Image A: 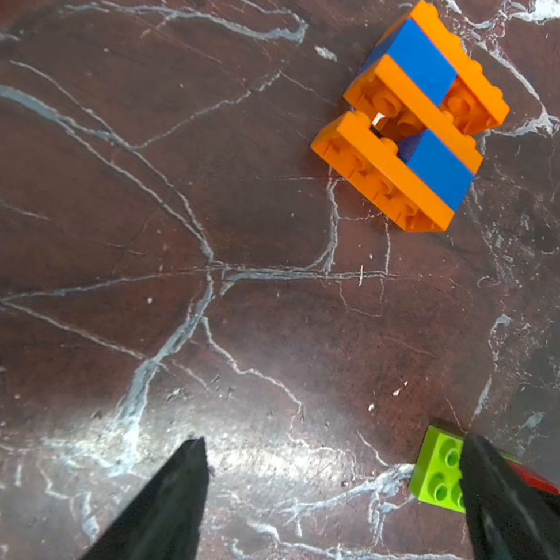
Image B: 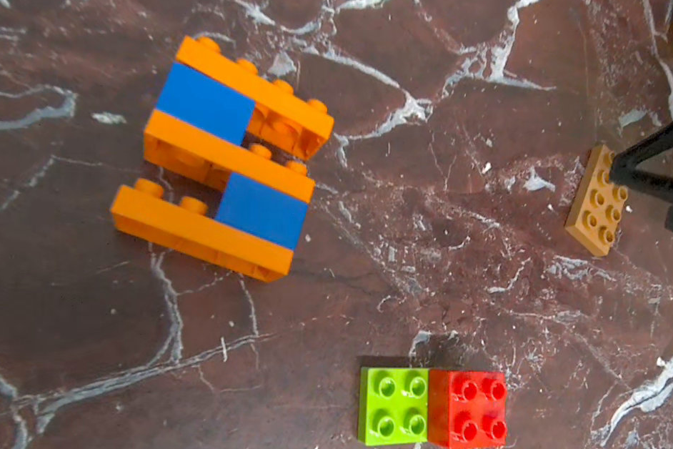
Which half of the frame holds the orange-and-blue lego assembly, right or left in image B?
left
